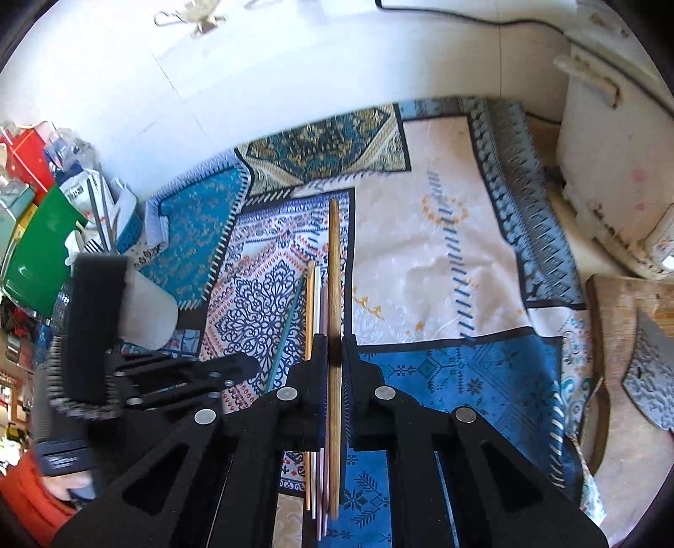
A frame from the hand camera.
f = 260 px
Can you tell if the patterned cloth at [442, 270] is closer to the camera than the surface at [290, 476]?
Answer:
No
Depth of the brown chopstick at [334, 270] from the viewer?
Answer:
13.4 centimeters
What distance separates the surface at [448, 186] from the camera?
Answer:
27.5 centimeters
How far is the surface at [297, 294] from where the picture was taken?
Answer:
26.1 centimeters
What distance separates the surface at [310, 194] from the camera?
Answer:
32.7 centimeters
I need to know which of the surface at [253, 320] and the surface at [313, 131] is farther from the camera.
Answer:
The surface at [313, 131]
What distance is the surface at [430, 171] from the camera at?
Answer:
29.4 centimeters
